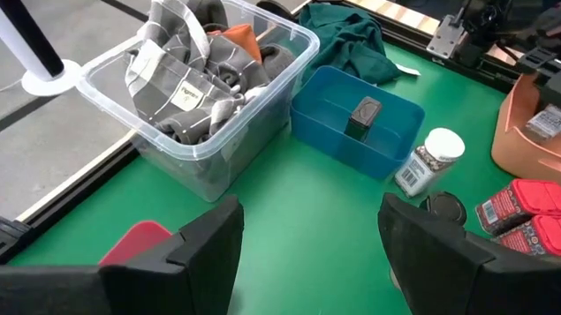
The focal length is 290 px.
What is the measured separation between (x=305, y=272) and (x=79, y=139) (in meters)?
1.540

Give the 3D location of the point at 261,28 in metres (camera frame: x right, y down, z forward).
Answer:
(-0.027, -0.188, 0.416)

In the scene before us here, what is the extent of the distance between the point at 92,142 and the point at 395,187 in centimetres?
152.5

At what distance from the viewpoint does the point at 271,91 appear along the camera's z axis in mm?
318

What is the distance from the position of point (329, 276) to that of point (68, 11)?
8.684 ft

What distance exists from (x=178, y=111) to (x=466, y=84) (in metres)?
0.583

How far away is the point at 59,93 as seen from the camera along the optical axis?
5.316ft

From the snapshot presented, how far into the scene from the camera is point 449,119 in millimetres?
529

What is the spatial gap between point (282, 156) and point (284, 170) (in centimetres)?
2.6

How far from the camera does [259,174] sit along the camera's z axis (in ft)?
1.416

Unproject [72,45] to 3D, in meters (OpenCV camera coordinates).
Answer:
(-1.366, -0.735, 1.872)

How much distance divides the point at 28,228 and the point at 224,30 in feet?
1.164

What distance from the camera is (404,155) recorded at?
410mm

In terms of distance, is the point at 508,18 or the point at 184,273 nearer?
the point at 184,273

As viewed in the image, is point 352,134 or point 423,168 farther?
point 352,134

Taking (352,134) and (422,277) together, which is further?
(352,134)

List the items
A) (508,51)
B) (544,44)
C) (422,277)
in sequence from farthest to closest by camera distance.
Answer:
(508,51) → (544,44) → (422,277)

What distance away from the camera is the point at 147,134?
0.895 ft

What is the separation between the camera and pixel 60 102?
1587 mm

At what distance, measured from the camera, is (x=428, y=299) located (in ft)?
0.245

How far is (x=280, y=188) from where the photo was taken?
1.382 ft

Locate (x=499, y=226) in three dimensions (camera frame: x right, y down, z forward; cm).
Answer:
(29.8, 9.4, 38.1)

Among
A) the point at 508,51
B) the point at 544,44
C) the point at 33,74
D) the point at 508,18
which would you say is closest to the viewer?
the point at 544,44
